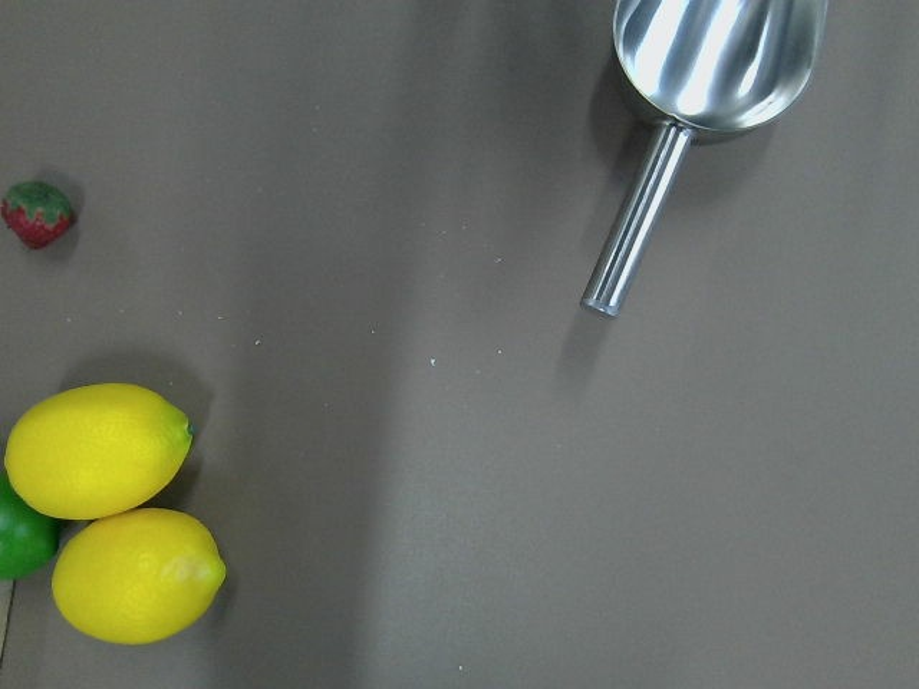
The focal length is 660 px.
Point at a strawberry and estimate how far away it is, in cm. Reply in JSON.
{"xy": [36, 211], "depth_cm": 33.7}
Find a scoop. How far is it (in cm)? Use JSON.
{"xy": [712, 68], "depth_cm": 32.6}
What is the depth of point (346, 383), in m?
0.366
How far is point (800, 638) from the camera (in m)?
0.369
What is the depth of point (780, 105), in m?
0.305
